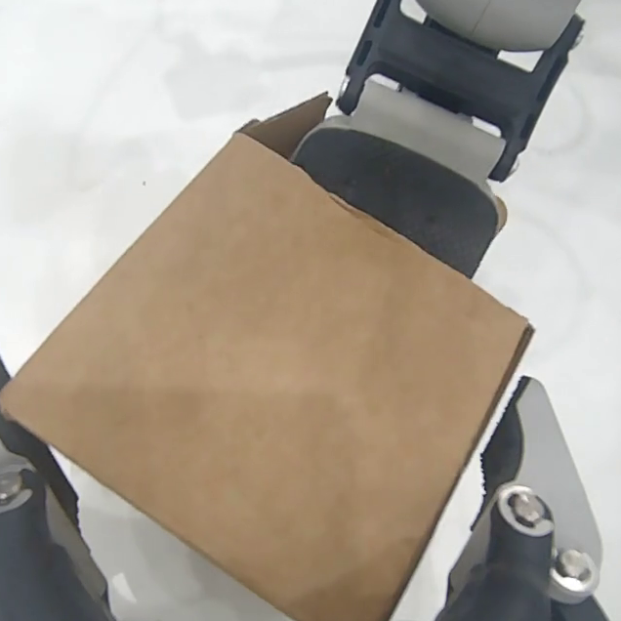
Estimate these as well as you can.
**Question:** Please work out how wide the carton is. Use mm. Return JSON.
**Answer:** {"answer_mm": 83}

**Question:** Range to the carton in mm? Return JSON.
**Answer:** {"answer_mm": 88}

